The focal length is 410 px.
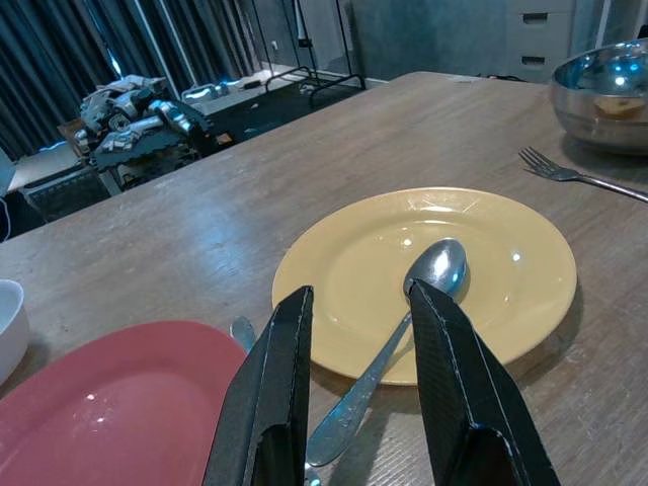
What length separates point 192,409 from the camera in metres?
0.232

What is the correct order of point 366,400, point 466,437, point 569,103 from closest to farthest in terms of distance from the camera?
1. point 466,437
2. point 366,400
3. point 569,103

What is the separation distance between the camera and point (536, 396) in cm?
20.2

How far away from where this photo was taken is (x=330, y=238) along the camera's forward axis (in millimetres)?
334

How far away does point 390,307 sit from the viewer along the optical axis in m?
0.264

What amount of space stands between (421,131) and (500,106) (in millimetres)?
110

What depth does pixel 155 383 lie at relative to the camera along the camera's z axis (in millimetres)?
255

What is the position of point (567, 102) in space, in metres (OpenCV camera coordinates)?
(0.212, -0.125, 0.361)

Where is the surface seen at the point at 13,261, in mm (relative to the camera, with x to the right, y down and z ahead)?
(-369, 21, 482)

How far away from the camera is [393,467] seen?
188 mm

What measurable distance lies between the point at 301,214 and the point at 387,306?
17.6cm

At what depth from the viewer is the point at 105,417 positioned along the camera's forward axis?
24.8 centimetres

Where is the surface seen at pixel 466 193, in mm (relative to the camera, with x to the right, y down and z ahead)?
(112, -40, 333)

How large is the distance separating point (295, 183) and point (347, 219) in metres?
0.149

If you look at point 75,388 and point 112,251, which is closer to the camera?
point 75,388

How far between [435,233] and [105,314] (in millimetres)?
284

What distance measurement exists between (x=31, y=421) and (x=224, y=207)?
27.4 centimetres

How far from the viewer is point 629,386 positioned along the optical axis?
0.195 meters

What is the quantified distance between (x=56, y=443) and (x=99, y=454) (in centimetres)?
3.4

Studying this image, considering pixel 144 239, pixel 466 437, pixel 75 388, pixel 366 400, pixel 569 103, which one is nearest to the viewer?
pixel 466 437

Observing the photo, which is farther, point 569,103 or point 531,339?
point 569,103

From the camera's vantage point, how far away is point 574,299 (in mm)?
242
